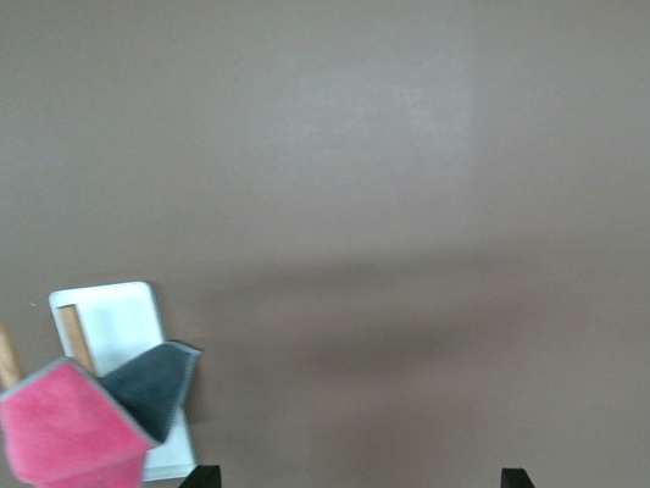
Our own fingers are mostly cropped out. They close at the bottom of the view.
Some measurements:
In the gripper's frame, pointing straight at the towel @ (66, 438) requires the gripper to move down.
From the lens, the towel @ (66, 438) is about 400 mm away.
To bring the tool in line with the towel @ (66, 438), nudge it left.
